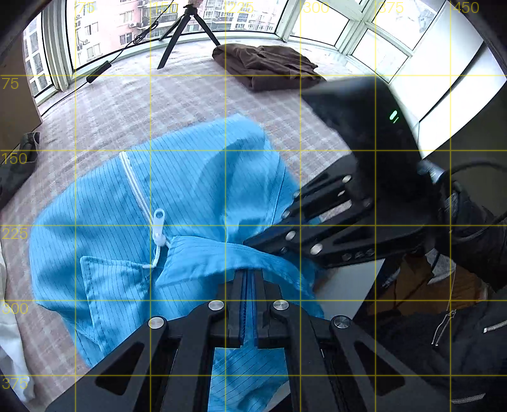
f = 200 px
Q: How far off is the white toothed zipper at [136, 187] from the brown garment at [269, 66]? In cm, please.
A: 35.9 centimeters.
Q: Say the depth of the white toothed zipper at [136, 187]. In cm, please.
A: 15.7 centimeters.
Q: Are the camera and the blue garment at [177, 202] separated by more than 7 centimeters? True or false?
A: True.
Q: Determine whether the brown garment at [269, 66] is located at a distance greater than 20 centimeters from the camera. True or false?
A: True.
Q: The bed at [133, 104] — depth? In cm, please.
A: 25.6 centimeters.
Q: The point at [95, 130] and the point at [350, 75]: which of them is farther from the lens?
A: The point at [350, 75].
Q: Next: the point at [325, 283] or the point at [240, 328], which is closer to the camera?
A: The point at [240, 328].
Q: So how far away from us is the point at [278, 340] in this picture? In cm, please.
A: 6.6 centimeters.
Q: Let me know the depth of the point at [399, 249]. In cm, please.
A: 8.4 centimeters.
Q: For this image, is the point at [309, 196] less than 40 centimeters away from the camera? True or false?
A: True.
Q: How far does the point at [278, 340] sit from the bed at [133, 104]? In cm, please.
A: 37.7 centimeters.
